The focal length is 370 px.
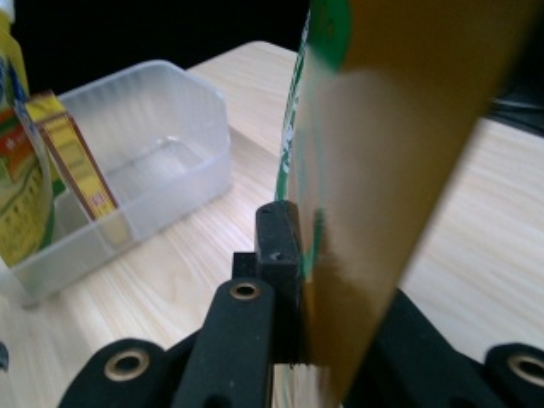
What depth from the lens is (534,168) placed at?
0.34 m

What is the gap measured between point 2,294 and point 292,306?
289 millimetres

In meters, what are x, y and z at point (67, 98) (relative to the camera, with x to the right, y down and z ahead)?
(-0.198, -0.103, 0.347)

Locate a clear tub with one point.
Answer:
[147, 108]

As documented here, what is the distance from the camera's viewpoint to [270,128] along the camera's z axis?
0.43 meters

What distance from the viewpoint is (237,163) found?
39.2 cm

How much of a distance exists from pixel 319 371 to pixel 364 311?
0.02 metres

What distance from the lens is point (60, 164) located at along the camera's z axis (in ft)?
0.84

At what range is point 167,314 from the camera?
0.27 m

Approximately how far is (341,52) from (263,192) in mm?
289

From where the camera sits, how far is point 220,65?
572mm

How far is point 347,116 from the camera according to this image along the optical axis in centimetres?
6.2

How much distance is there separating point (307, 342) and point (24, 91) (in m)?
0.32

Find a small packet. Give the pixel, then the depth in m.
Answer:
(72, 156), 0.258 m

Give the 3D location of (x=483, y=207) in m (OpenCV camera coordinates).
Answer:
(0.175, 0.003, 0.316)

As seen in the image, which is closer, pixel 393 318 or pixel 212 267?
pixel 393 318

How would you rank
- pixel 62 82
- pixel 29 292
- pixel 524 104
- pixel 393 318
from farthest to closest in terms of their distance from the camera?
pixel 524 104 → pixel 62 82 → pixel 29 292 → pixel 393 318

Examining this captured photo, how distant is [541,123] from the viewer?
1435 mm

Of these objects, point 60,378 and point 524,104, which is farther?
point 524,104
